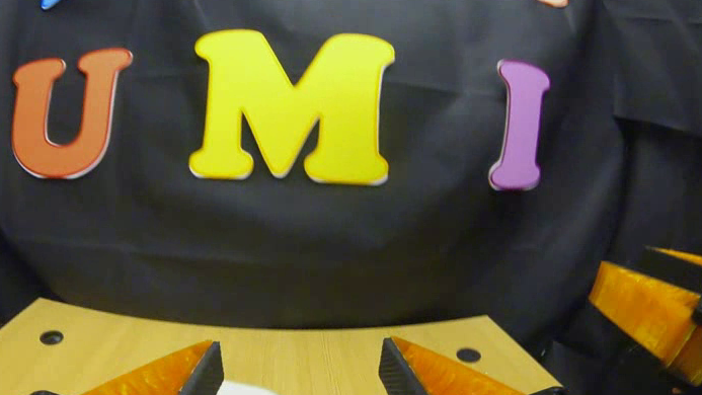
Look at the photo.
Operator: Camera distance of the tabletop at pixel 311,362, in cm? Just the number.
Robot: 50.8
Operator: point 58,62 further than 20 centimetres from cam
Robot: Yes.
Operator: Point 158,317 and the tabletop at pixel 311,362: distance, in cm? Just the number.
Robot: 33.0
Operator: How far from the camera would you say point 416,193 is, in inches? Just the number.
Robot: 22.4
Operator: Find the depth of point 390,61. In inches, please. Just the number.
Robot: 20.0
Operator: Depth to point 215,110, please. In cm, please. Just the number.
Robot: 46.8
